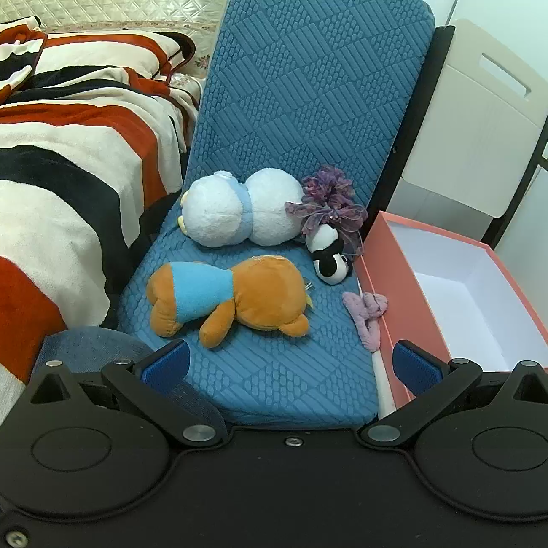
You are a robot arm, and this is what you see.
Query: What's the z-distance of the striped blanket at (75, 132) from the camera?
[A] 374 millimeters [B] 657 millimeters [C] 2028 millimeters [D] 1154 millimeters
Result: A
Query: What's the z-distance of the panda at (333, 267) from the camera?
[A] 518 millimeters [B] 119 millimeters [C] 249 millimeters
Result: A
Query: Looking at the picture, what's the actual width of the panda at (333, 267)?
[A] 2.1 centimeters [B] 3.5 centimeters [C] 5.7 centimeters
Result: C
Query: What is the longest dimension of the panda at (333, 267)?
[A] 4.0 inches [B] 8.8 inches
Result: A
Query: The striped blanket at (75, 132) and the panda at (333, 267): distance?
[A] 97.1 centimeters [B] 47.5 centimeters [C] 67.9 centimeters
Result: B
